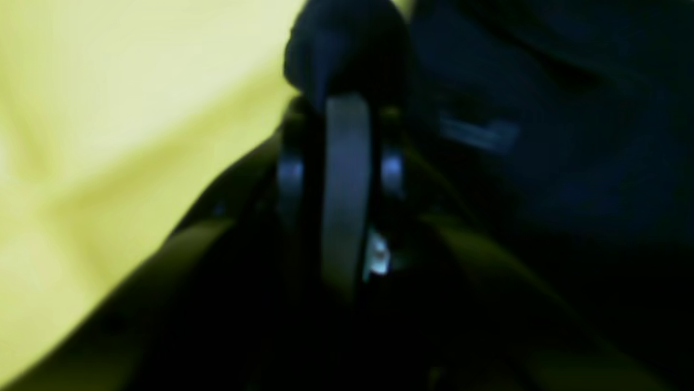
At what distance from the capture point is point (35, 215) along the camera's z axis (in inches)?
5.91

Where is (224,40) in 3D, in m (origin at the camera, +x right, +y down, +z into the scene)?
(-0.044, -0.055, 0.175)

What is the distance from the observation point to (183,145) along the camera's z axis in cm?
16.3

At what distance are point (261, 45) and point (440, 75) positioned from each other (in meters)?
0.064

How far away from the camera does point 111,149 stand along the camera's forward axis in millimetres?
159

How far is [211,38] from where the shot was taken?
0.572ft

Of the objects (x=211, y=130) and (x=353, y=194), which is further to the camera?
(x=211, y=130)

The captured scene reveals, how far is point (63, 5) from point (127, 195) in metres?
0.075

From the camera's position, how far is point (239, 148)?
0.165 metres

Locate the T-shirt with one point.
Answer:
[345, 34]

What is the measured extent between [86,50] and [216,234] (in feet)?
0.409

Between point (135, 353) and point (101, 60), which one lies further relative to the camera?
point (101, 60)

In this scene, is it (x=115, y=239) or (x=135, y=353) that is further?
(x=115, y=239)

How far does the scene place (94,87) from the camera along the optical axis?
164 mm

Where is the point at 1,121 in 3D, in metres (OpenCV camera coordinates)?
(-0.111, -0.024, 0.156)

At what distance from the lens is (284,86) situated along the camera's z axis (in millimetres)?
173

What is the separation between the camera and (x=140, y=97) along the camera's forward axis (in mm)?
165

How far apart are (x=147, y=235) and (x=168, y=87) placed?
0.166 feet
